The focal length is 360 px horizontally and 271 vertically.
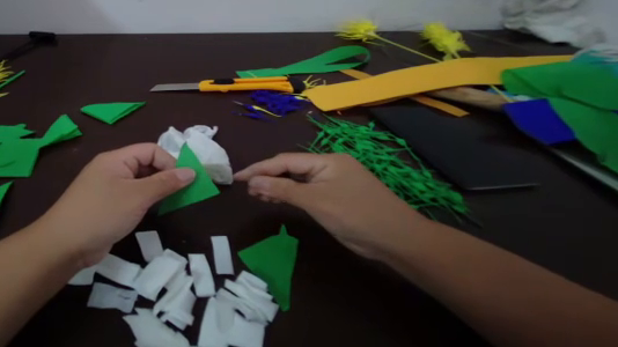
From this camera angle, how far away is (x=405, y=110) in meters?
0.534

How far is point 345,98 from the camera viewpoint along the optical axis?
1.755 feet

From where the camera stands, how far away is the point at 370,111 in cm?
52.3

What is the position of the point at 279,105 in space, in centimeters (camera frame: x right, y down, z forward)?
(-3.1, -11.5, 49.6)

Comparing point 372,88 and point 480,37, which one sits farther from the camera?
point 480,37

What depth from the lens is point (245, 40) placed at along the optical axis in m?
0.698

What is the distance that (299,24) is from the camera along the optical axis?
71.4 centimetres

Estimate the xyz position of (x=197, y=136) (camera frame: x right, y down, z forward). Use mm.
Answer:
(-115, -48, 402)

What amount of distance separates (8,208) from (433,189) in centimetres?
38.7

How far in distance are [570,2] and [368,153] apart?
66.7cm

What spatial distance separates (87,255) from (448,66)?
59.9cm

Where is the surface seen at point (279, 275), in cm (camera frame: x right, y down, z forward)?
(-2.5, 9.5, 31.0)

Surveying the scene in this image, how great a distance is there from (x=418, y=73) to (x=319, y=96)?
0.167 metres

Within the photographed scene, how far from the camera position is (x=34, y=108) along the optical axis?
38.5cm

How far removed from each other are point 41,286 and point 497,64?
0.665 metres

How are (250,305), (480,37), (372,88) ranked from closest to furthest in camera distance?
(250,305) → (372,88) → (480,37)

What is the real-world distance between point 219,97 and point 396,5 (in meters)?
0.496

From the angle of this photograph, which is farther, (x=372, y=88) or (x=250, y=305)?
(x=372, y=88)

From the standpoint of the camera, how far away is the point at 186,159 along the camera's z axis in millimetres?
262

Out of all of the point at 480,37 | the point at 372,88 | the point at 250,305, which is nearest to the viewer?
the point at 250,305

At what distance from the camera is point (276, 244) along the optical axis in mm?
327

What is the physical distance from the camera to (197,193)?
0.271 meters
